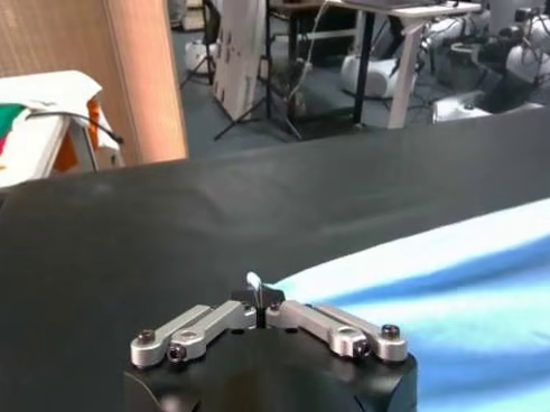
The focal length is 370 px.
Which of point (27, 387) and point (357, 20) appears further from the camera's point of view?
point (357, 20)

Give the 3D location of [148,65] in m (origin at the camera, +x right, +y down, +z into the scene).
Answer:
(-0.491, -0.544, 1.383)

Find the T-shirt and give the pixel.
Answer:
(466, 291)

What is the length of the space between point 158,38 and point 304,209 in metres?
1.105

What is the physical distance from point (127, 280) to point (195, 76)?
11.349 ft

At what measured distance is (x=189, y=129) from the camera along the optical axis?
2.555m

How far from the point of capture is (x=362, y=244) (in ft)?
1.202

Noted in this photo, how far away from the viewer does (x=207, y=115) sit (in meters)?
2.755

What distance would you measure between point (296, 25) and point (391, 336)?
2132 mm

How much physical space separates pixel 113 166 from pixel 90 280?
868 mm

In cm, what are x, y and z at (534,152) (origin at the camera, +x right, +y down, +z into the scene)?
(34.2, -7.0, 51.5)

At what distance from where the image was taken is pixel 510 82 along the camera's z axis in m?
2.028

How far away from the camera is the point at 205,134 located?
248.4cm

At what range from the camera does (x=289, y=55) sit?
214.6 cm

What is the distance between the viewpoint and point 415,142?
1.758ft

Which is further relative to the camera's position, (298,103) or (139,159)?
(298,103)

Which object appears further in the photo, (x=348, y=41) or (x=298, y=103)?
(x=348, y=41)

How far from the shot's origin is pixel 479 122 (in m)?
0.590
